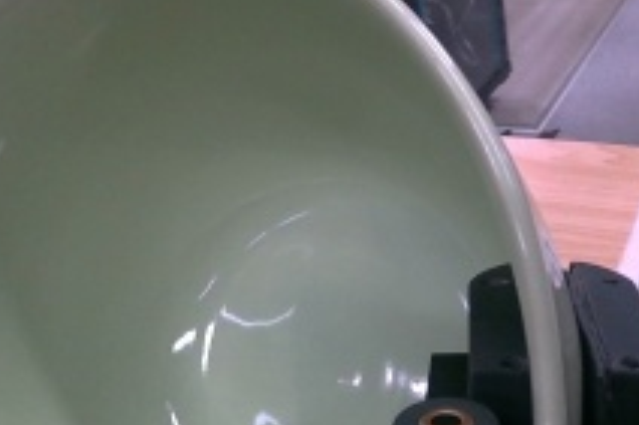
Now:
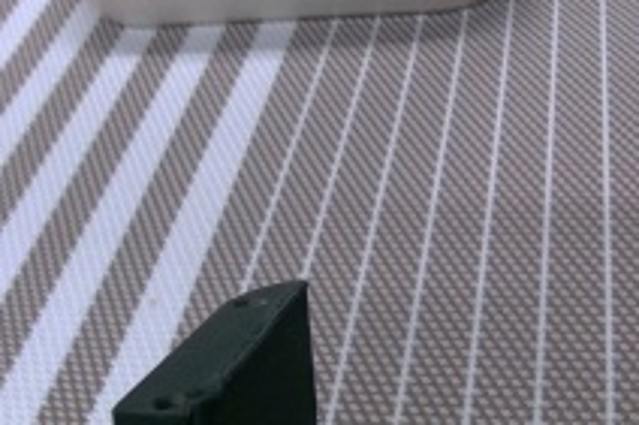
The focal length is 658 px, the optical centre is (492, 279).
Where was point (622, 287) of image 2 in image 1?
out of view
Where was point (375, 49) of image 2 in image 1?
out of view
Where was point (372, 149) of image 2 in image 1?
out of view
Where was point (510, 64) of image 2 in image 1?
out of view
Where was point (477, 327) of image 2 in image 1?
out of view
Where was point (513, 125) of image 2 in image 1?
out of view
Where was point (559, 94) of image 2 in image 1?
out of view
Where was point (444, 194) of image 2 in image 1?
out of view
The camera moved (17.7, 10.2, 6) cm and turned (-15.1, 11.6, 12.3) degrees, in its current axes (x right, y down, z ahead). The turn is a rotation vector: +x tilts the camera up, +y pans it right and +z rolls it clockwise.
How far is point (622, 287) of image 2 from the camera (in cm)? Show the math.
Match in image 1: out of view, so can't triangulate
Depth ≈ 13.1 cm
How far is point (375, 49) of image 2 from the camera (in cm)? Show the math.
Match in image 1: out of view, so can't triangulate
Depth ≈ 18.1 cm
